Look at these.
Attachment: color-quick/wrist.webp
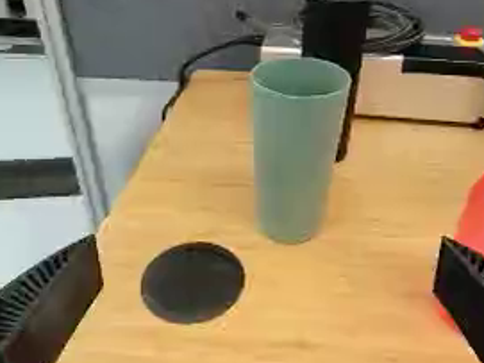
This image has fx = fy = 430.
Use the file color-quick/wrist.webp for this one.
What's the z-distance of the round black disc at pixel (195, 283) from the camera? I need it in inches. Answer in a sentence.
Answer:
The round black disc at pixel (195, 283) sits 15.1 inches from the camera.
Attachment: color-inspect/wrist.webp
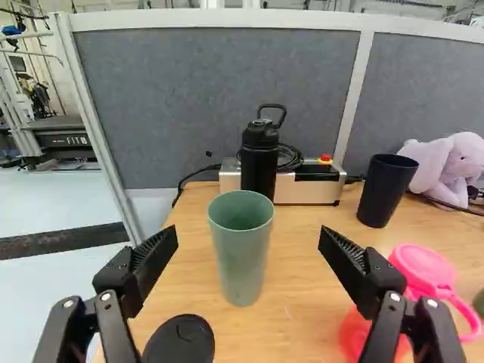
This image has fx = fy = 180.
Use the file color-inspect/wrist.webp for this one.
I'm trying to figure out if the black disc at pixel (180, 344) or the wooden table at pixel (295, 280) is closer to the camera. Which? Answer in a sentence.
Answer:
Measured from the camera, the closer of the black disc at pixel (180, 344) and the wooden table at pixel (295, 280) is the black disc.
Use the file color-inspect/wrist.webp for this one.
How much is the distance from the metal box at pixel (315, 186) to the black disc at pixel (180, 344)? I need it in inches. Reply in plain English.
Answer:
Straight-line distance, the metal box at pixel (315, 186) to the black disc at pixel (180, 344): 17.0 inches.
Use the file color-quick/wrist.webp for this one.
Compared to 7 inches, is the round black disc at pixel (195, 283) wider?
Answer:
no
